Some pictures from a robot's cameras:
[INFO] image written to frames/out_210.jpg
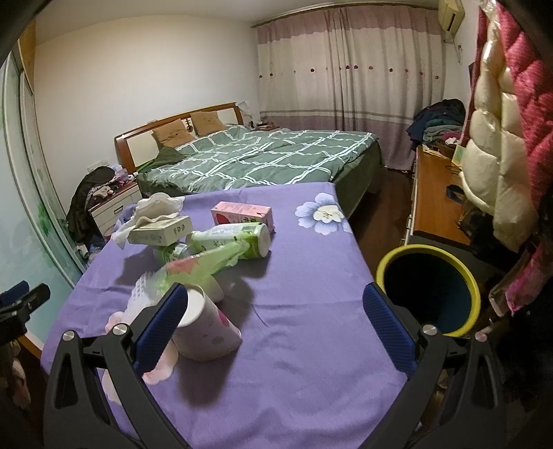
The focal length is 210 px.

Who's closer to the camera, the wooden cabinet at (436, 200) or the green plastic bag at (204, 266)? the green plastic bag
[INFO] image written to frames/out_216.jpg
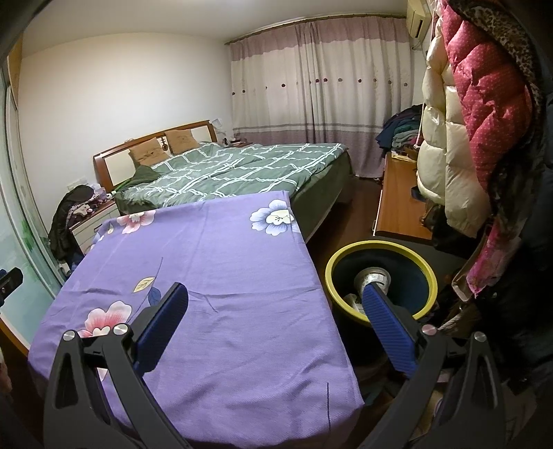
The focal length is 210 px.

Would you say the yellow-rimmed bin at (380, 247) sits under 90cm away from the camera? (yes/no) yes
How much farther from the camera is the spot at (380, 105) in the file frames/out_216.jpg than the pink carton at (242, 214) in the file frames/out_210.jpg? 185.8cm
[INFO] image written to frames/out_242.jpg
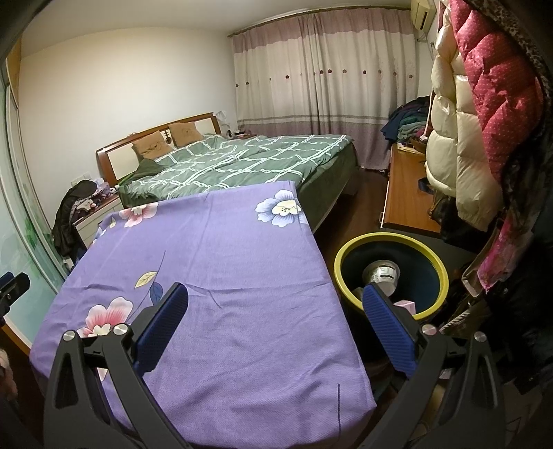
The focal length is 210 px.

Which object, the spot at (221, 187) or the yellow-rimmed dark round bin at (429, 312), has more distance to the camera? the spot at (221, 187)
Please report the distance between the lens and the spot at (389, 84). 201.5cm
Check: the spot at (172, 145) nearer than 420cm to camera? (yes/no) yes
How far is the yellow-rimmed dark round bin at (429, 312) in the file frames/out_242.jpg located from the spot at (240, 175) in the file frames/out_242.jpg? 118.7cm
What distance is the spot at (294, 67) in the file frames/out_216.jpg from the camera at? 252.4cm
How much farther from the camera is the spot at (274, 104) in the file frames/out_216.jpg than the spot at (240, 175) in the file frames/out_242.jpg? 171.3cm
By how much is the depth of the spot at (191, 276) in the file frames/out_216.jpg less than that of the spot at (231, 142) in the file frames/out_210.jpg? 181.3cm
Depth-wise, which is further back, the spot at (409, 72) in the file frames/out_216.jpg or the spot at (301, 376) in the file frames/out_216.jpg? the spot at (409, 72) in the file frames/out_216.jpg
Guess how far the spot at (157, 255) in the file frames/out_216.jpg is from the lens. 41.4cm
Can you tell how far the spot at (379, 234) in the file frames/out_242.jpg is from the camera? 42.8cm
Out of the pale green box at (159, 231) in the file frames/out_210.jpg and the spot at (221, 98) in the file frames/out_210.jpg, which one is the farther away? the spot at (221, 98) in the file frames/out_210.jpg
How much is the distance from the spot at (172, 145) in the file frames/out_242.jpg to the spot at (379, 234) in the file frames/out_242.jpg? 266.6cm
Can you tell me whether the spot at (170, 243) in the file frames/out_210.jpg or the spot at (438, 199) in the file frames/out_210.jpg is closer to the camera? the spot at (170, 243) in the file frames/out_210.jpg
